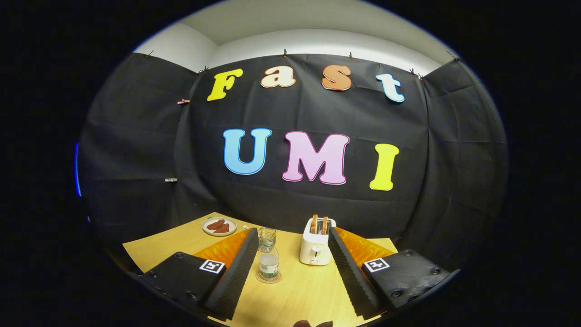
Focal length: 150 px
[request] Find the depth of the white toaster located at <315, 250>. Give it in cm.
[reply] 41.6 centimetres
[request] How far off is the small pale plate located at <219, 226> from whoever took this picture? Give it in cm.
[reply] 67.9 centimetres
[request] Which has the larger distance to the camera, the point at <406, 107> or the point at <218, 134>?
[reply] the point at <218, 134>
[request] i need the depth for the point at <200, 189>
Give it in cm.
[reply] 93.9 centimetres
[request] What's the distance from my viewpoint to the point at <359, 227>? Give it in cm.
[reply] 73.1 centimetres
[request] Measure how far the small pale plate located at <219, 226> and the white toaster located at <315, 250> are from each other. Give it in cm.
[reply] 54.5 centimetres
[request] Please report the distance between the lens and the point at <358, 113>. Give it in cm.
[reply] 71.8 centimetres
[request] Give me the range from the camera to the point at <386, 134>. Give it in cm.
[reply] 69.3 centimetres
